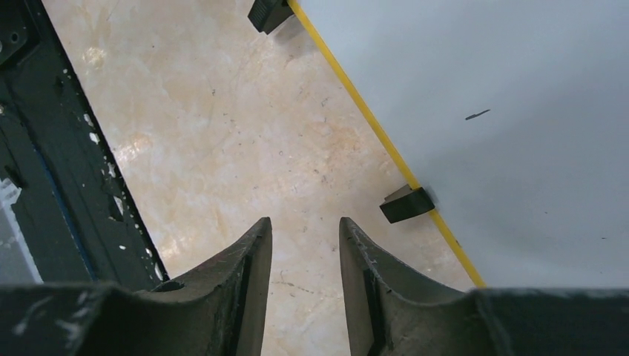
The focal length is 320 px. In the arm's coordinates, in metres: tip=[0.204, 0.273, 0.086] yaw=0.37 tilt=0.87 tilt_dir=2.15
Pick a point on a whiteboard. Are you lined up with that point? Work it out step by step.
Whiteboard: pixel (549, 209)
Where the gripper would land if lowered straight down: (333, 207)
Gap right in the image ≈ 0.130 m
Gap up in the image ≈ 0.002 m
Image right, in the arm's axes = (cos(yaw), sin(yaw)) = (cos(0.37), sin(0.37)) = (0.932, 0.362)
Image up, in the arm's axes = (-sin(yaw), cos(yaw)) = (-0.362, 0.932)
Move = gap right × image right + gap up × image up = 0.130 × (0.932, 0.362) + 0.002 × (-0.362, 0.932) = (0.120, 0.049) m
Goal = tip + move = (0.204, 0.273) + (0.120, 0.049) = (0.324, 0.322) m
Distance to move = √(0.120² + 0.049²) = 0.130 m
Lined up (within 0.02 m)? 0.130 ≥ 0.02, so no
